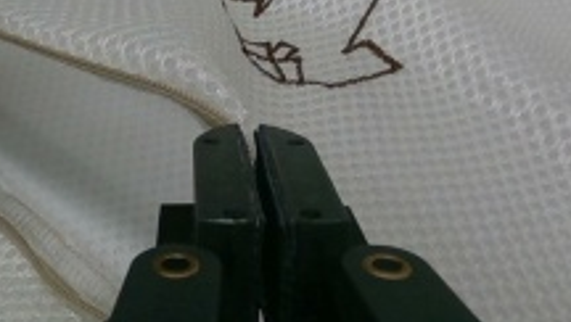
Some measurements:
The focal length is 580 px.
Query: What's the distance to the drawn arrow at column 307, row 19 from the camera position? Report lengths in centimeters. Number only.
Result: 18.8
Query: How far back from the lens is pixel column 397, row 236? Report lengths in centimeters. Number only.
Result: 15.3
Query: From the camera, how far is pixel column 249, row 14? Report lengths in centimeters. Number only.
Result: 18.7
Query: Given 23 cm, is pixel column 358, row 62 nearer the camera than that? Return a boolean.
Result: true
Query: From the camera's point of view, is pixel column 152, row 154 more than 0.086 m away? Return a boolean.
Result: true
